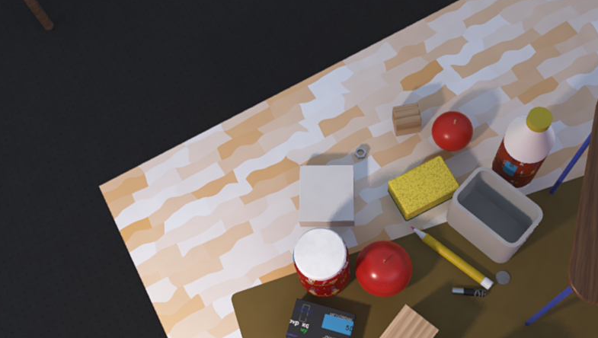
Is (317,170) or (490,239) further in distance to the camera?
(317,170)

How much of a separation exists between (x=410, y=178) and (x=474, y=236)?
0.399 ft

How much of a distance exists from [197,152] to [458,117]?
15.89 inches

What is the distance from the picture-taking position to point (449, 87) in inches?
45.57

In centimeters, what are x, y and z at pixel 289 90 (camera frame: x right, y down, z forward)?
(-1.5, -12.5, 117.8)

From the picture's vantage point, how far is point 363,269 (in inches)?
39.32

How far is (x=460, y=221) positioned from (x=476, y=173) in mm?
71

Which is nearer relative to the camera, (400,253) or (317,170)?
(400,253)

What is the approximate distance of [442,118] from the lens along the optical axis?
42.70 inches

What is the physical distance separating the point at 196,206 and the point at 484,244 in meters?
0.428

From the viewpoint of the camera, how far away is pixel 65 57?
2.081 meters

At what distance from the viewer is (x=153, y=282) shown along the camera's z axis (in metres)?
1.082

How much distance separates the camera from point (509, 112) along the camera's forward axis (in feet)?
3.720

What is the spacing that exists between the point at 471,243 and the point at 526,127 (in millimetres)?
205

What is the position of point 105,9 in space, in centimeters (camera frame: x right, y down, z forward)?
(-56.4, -46.5, 212.9)

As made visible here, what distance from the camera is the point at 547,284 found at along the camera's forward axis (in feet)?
3.391

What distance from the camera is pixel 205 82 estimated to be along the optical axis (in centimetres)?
201.5

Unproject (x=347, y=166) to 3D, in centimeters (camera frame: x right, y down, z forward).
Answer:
(7.2, -0.4, 109.2)

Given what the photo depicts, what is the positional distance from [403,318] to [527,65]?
1.530 feet

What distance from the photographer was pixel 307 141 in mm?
1143
